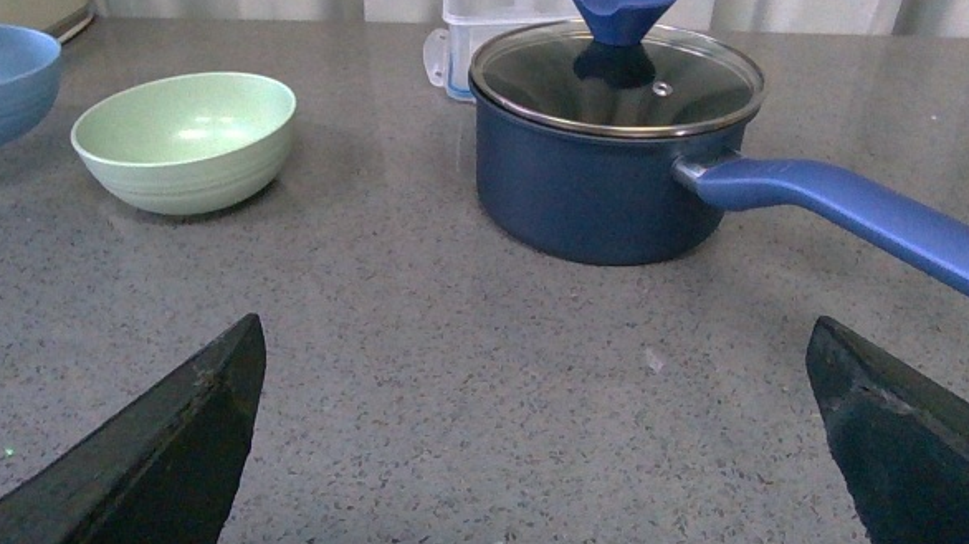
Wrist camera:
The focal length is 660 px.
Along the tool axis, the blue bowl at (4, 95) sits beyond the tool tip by 304mm.
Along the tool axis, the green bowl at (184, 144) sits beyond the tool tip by 348mm.
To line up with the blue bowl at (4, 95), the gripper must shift left.
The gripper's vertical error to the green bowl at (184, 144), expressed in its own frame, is 142mm down.
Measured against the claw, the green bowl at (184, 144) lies left.
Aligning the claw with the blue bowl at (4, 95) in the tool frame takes 300mm left and 86mm down.
